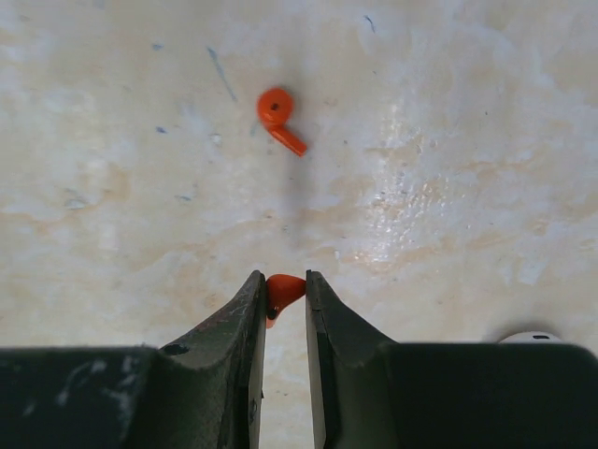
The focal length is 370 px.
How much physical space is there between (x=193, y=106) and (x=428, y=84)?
10.4 centimetres

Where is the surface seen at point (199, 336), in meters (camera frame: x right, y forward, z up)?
(-0.022, 0.082, -0.024)

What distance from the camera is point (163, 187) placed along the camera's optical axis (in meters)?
0.182

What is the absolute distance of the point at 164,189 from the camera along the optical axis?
0.182 meters

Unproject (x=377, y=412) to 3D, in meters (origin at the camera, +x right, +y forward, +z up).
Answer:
(0.009, 0.041, -0.021)

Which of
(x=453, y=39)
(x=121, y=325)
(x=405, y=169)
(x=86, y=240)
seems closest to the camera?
(x=453, y=39)

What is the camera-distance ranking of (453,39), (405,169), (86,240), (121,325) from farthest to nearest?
1. (121,325)
2. (86,240)
3. (405,169)
4. (453,39)

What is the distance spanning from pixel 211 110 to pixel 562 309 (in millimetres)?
216

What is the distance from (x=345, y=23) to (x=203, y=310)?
0.164 meters

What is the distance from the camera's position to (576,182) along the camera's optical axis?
174 mm

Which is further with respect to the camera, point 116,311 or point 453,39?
point 116,311

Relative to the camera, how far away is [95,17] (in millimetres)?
152

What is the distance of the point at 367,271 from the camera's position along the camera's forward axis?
19.8 cm

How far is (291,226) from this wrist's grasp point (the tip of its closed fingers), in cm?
4.4

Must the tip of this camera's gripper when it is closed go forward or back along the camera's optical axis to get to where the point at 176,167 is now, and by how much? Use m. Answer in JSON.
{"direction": "forward", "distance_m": 0.028}

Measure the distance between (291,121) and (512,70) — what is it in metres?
0.097

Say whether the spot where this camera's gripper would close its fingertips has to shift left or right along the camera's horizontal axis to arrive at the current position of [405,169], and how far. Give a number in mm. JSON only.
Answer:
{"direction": "right", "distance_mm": 55}

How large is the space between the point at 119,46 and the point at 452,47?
0.466 ft

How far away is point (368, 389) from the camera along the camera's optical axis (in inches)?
1.72

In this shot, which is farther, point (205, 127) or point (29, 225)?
point (29, 225)

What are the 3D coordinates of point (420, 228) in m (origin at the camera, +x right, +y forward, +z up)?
(0.062, 0.187, -0.001)

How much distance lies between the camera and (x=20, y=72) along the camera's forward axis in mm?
161

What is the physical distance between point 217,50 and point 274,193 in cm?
6.8

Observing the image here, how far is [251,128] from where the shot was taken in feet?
0.553

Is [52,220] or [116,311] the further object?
[116,311]

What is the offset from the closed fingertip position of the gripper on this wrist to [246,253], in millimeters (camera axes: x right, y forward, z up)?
(-24, 47, 7)

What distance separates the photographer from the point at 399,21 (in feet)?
0.489
